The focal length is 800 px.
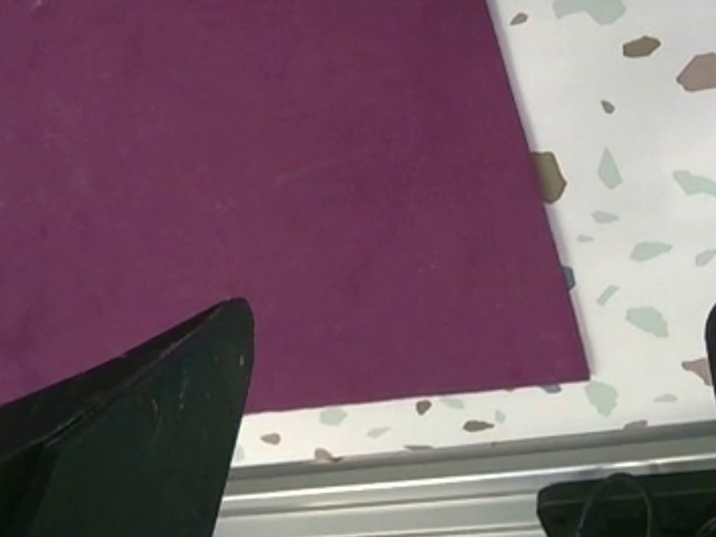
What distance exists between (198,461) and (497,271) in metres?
0.17

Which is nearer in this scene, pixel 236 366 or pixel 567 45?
pixel 236 366

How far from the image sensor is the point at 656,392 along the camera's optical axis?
304mm

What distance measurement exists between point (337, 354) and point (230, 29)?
139 mm

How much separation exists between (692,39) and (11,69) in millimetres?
210

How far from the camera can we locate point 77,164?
0.945ft

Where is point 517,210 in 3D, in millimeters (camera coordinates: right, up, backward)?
(53, 19, -259)

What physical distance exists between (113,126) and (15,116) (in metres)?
0.03

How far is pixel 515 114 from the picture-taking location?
0.770 ft

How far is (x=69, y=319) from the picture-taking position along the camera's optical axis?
1.137 ft

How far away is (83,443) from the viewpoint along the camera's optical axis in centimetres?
9.4

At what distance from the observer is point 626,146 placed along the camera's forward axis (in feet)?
0.77

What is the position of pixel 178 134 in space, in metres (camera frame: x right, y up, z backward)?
(-0.058, 0.044, -0.269)

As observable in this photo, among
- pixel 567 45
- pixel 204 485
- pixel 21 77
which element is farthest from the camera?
pixel 21 77

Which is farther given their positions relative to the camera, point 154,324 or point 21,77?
point 154,324

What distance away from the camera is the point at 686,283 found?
0.868 feet

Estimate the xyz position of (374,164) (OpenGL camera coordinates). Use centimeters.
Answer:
(0.6, 3.4, -26.0)

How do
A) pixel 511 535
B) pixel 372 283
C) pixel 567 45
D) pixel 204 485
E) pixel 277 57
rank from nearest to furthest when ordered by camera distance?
pixel 204 485 < pixel 567 45 < pixel 277 57 < pixel 372 283 < pixel 511 535

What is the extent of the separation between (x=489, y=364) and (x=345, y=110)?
120 mm

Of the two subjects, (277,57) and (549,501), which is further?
(549,501)

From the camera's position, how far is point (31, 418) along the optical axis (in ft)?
0.32

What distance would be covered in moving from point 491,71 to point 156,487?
157mm

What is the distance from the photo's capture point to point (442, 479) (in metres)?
0.37
